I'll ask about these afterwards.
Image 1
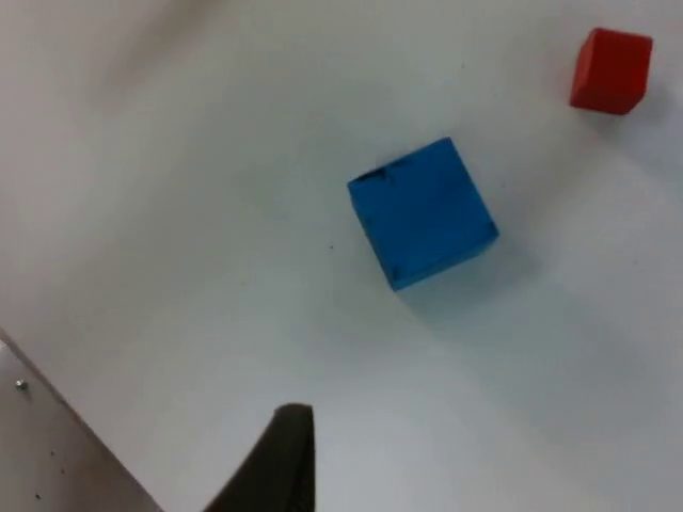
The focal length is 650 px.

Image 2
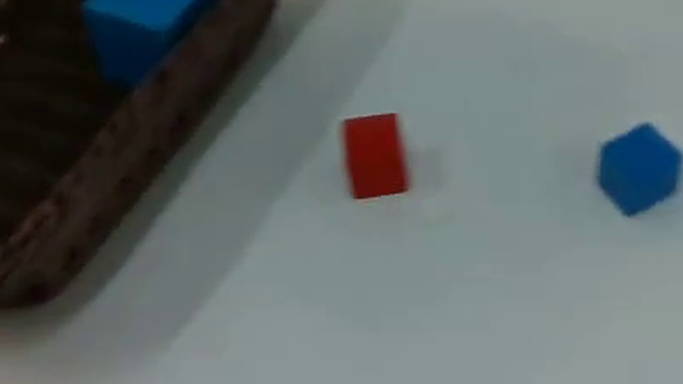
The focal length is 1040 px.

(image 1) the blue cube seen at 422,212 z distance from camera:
0.28 m
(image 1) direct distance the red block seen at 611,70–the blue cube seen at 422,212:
0.12 m
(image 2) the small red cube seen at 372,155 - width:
0.03 m
